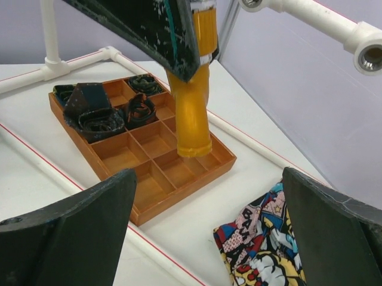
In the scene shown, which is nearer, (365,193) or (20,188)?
(20,188)

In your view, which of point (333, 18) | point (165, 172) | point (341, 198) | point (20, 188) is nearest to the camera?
point (341, 198)

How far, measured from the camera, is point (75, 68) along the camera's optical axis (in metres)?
0.71

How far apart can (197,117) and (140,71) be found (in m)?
0.66

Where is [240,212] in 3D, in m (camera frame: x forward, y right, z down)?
(0.531, 0.104, 0.144)

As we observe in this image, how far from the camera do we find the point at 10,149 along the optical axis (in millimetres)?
508

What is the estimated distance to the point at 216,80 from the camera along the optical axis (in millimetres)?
881

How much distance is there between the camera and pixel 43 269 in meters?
0.07

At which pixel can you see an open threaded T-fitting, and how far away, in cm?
(373,57), 25.1 cm

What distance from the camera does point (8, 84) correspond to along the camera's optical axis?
0.60 meters

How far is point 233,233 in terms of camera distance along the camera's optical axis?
1.510 feet

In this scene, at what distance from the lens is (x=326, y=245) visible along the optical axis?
0.293 feet

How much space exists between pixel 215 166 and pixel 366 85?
0.40 m

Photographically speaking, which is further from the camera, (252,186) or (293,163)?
(293,163)

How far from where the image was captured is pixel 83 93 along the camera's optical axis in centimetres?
54.1

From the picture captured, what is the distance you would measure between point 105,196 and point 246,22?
0.89 meters

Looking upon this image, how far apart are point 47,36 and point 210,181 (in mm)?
487

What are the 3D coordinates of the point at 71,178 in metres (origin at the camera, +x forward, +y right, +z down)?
(0.478, -0.212, 0.065)
